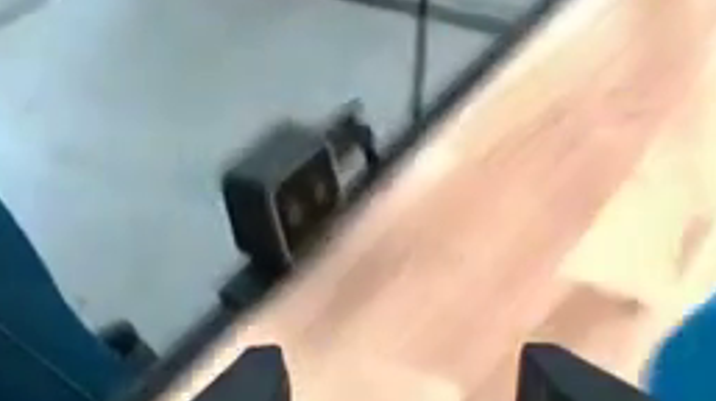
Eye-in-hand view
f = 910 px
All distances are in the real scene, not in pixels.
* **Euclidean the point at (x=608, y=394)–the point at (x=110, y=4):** 2.5 m
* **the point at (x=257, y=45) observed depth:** 2.1 m
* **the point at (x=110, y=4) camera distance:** 2.4 m
